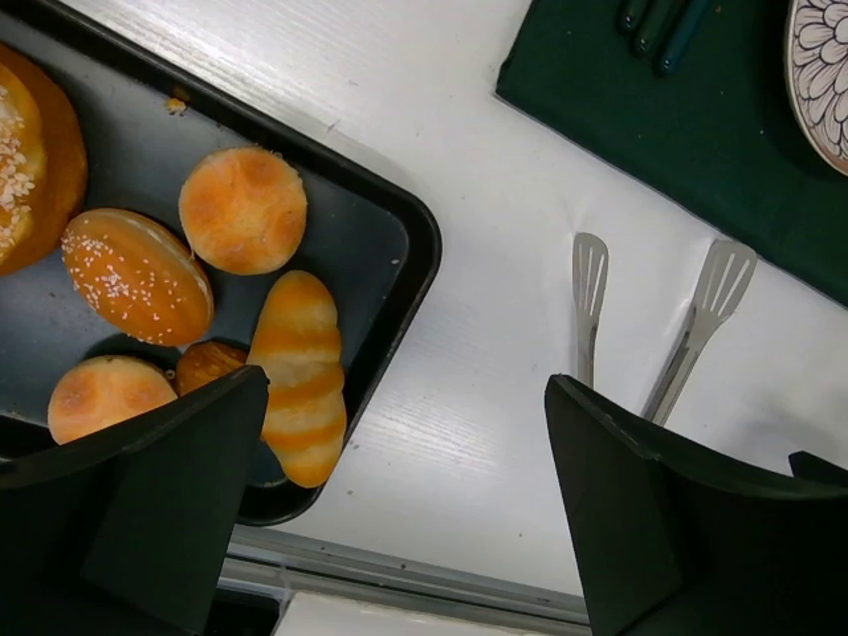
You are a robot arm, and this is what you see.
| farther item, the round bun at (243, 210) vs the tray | tray |
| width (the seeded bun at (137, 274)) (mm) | 54 |
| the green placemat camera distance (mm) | 340 |
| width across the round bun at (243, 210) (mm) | 65 |
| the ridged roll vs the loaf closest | loaf |
